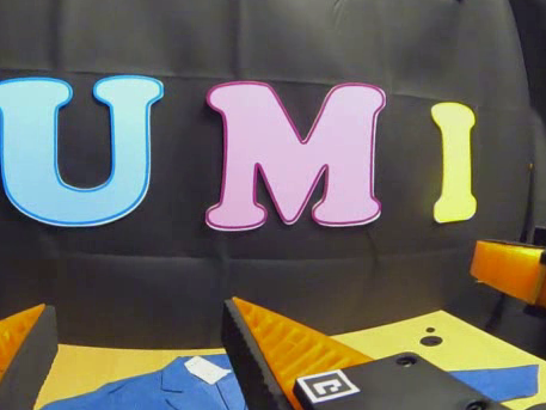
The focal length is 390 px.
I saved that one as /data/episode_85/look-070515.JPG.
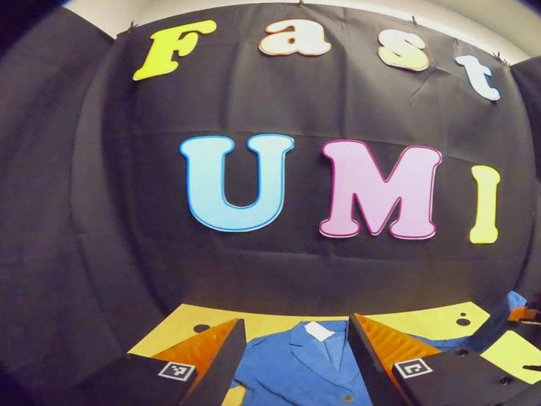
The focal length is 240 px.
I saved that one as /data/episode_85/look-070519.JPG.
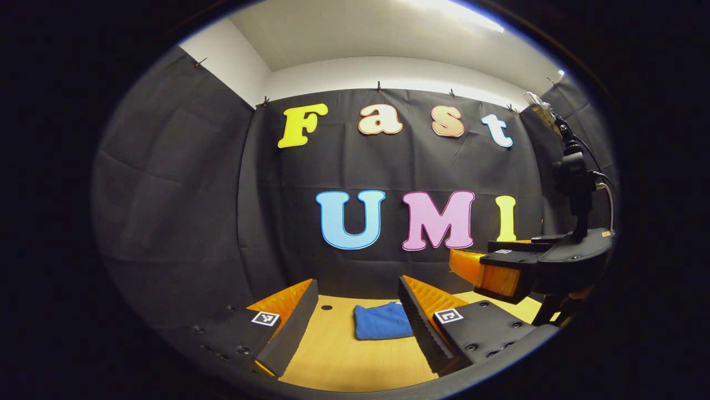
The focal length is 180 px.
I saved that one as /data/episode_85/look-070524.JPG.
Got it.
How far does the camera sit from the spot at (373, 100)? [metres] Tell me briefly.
0.894 m or so.
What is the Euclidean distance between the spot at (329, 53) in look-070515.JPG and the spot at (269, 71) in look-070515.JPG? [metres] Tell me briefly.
0.143 m or so.
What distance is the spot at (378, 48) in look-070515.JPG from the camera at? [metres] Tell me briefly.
0.762 m from the camera.
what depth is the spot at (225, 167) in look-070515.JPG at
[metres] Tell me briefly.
I'd estimate 0.682 m.
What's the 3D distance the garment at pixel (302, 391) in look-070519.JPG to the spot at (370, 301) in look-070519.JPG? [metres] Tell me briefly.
0.421 m
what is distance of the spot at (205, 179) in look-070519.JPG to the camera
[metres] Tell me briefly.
0.655 m, roughly.
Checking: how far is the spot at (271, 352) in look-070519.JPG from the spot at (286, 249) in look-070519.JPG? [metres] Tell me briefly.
Roughly 0.331 m in a straight line.
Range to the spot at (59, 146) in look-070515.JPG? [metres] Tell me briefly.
0.588 m.
